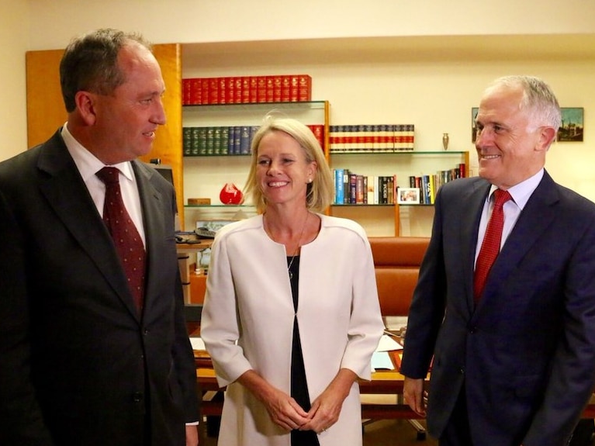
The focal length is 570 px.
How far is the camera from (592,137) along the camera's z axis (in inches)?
213

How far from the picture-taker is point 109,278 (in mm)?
1225

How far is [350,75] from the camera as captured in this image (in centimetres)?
542

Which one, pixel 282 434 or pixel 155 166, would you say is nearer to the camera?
pixel 282 434

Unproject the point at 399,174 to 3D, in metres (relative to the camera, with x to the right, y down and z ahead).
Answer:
(0.97, -0.46, 5.39)

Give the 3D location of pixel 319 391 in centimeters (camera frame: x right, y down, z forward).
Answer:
(7, 50, 170)

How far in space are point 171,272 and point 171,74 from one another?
12.1 feet

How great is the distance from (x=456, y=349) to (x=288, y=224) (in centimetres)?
63

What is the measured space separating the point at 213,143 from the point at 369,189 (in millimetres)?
1509

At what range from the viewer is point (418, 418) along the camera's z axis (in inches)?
121

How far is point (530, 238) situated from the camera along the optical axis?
1.48m

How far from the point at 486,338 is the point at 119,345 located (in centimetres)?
94

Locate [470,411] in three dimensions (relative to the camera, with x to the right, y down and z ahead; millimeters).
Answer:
(468, 511, 1546)

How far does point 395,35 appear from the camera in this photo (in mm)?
4673

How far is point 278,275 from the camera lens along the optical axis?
1734 millimetres

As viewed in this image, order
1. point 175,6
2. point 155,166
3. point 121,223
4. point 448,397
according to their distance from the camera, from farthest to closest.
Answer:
point 175,6, point 155,166, point 448,397, point 121,223

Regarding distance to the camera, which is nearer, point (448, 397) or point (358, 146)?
point (448, 397)

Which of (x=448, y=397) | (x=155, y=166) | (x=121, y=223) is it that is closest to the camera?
(x=121, y=223)

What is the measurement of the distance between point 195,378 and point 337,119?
417 cm

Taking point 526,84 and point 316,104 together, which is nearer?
point 526,84

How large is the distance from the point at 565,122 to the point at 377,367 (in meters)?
4.21

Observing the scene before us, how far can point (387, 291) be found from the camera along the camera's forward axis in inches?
124

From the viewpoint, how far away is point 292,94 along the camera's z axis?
5211 mm
